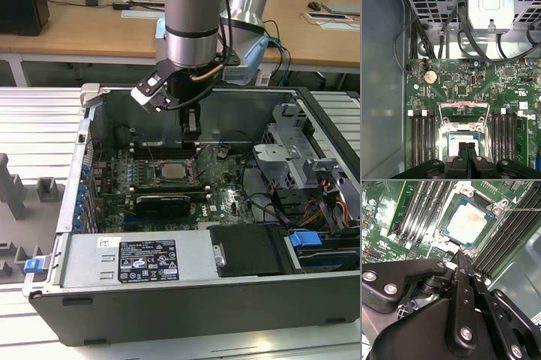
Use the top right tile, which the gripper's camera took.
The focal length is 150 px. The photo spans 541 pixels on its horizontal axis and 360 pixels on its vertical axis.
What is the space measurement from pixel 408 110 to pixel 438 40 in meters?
0.13

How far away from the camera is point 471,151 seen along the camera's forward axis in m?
0.13

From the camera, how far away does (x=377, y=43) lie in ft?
0.52

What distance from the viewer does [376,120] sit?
158 mm

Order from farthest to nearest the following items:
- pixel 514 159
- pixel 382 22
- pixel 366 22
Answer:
pixel 514 159 → pixel 382 22 → pixel 366 22

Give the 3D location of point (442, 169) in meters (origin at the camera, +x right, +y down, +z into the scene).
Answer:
(-0.007, 0.056, 0.102)

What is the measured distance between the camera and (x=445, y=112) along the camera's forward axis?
231 mm

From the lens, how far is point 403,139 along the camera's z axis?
0.23 meters

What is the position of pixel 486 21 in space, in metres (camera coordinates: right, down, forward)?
(0.037, -0.071, 0.153)

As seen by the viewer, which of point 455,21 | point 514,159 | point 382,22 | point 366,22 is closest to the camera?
point 366,22

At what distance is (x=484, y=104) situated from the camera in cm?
22.6

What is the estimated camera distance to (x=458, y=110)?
0.23m

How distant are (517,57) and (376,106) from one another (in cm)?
20.1

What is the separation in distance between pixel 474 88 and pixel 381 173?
163 millimetres

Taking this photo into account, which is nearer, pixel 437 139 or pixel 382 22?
pixel 382 22

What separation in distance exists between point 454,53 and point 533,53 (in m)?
0.13

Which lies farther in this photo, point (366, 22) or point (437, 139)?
point (437, 139)

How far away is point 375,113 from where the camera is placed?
0.511 feet

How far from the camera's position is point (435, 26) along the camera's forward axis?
25.6cm

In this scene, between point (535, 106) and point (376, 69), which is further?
point (535, 106)

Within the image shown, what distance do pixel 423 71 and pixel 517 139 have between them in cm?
17.6

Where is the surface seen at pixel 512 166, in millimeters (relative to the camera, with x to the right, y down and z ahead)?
(42, 54, 100)

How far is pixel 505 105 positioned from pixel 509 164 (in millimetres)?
132
